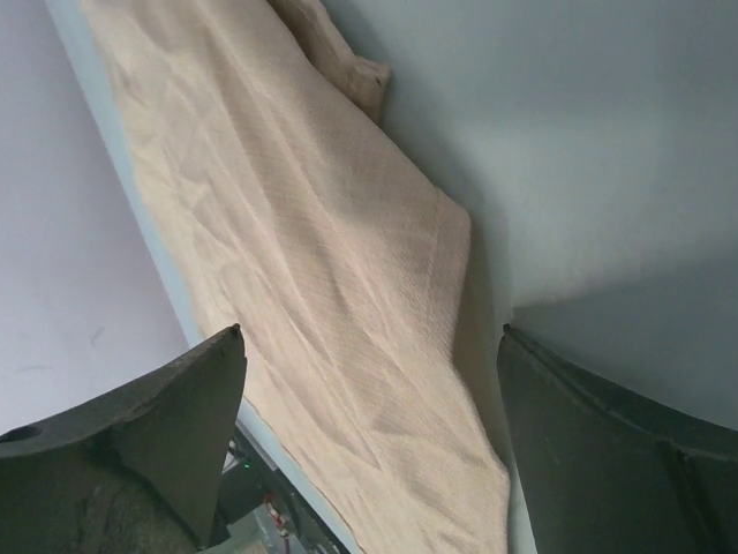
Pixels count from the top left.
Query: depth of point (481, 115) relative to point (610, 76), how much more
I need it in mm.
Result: Depth difference is 30 millimetres.
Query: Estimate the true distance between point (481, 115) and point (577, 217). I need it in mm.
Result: Straight line: 35 millimetres.
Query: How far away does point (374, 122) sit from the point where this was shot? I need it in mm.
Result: It's 154 millimetres away.
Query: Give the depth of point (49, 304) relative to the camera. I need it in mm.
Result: I'd say 763 millimetres.
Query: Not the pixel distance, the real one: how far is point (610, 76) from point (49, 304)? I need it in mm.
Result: Just about 860 millimetres.
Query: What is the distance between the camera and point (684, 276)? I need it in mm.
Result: It's 98 millimetres away.
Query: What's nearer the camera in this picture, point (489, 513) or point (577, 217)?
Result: Pretty sure it's point (577, 217).
